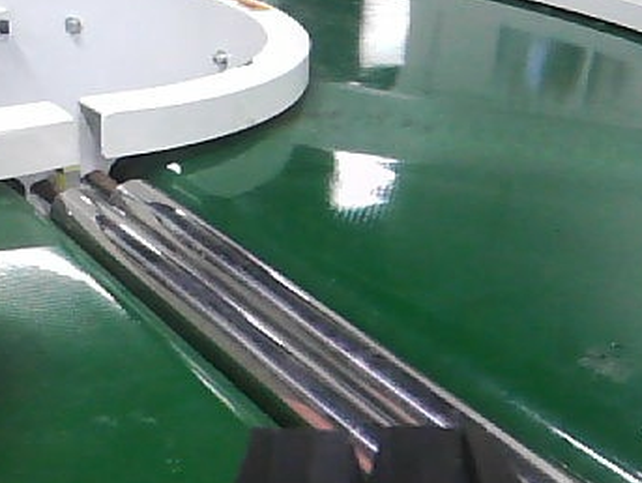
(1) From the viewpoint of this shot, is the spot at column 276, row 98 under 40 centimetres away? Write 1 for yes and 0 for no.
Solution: 0
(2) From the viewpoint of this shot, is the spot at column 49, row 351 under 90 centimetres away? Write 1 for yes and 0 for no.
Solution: 1
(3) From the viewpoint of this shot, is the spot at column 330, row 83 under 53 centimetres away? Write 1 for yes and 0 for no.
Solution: 0
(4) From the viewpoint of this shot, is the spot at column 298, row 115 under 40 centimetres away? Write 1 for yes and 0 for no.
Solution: 0
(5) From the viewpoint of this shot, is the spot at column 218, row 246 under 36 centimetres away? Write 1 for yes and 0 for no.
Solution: 0
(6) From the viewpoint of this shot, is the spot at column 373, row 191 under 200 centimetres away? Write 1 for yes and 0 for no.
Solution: 1
